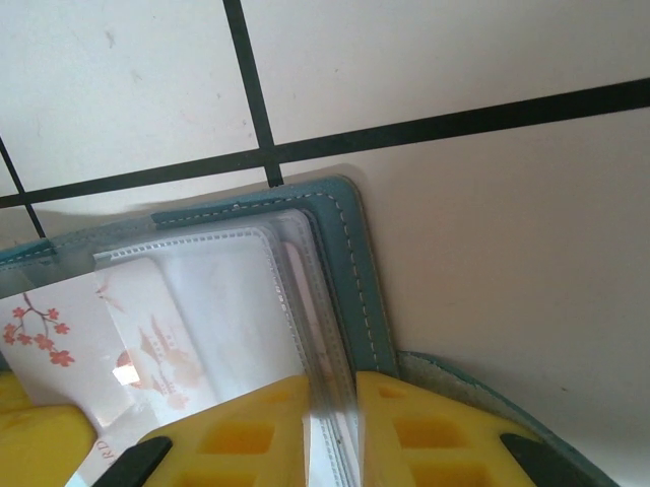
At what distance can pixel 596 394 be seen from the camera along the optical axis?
0.246 feet

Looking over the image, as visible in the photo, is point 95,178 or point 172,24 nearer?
point 172,24

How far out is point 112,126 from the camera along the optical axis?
10.3 cm

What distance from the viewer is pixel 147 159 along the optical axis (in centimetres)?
10.2

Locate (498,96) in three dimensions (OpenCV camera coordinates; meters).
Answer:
(0.028, -0.024, 0.064)

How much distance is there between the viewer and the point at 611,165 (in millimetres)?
61

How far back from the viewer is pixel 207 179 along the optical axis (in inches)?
3.76

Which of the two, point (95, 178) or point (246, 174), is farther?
point (95, 178)

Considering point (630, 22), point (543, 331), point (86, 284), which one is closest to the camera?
point (630, 22)

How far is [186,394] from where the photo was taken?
0.108m

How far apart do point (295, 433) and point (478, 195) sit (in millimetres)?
51

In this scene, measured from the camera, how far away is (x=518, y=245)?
71 mm

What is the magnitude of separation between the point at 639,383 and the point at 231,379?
86 millimetres

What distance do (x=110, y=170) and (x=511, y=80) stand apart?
100 millimetres

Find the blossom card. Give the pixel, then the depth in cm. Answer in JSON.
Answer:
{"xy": [51, 329], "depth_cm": 10.6}

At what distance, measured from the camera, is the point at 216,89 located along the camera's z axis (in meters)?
0.085

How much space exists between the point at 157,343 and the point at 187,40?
0.239 ft

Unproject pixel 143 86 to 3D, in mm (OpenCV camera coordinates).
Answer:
(-42, -38, 93)
